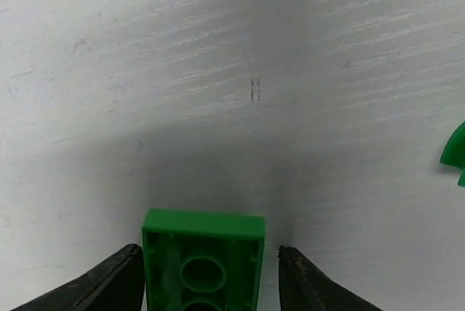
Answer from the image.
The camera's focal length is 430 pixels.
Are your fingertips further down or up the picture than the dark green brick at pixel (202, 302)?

up

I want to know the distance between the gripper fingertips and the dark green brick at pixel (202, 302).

about 0.026 meters

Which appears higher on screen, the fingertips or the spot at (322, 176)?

the spot at (322, 176)

